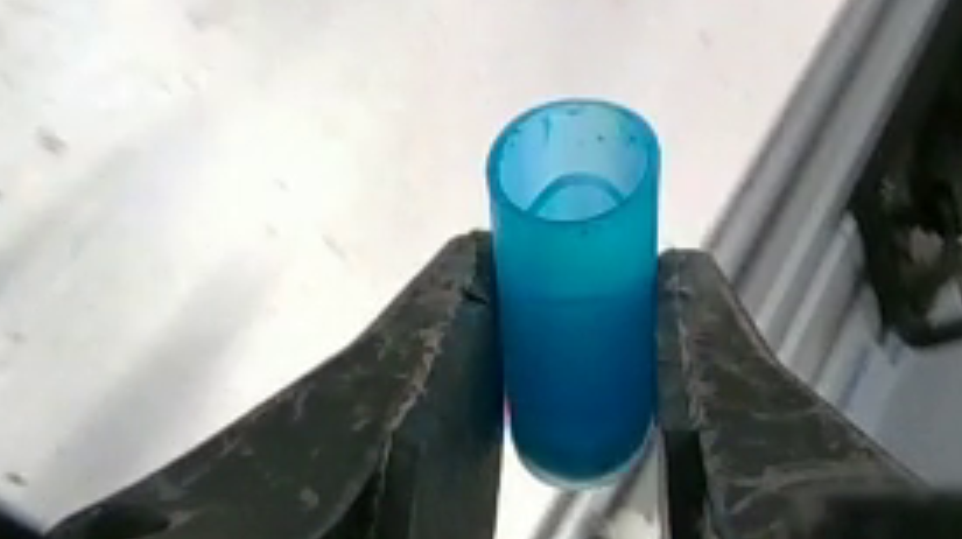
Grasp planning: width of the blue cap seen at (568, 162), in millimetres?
Maybe 14 millimetres.
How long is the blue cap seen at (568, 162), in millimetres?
It's about 37 millimetres long.
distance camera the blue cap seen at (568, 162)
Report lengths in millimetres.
Maybe 137 millimetres.
